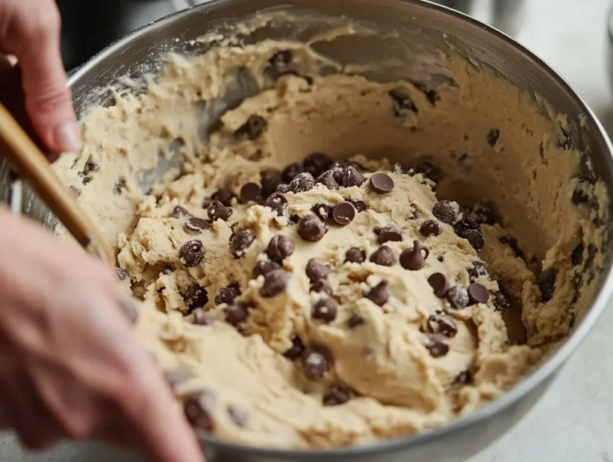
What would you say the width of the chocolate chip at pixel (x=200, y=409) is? About 0.5 inches
